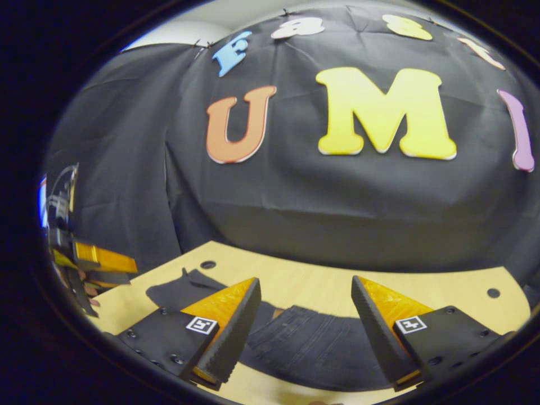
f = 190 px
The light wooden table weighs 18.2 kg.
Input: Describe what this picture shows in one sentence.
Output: A wide-angle view shows two gripper fingers above dark fabric on a light wooden table, with colourful letters on a black curtain behind it.
Input: Which is closer to where the photo was taken from, pixel 256,206 or pixel 336,276?
Output: pixel 336,276
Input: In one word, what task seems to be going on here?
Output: Folding
Input: Please tell me the depth of pixel 184,314 as seen from the camera. Use cm.
Output: 7.3
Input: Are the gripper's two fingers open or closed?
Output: The gripper's two fingers are open.
Input: Please report the distance between the lens and pixel 363,180. Use cm.
Output: 39.5
Input: distance camera the table @ 440,293
Use cm.
Output: 23.0
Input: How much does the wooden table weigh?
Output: The wooden table weighs 18.2 kg.
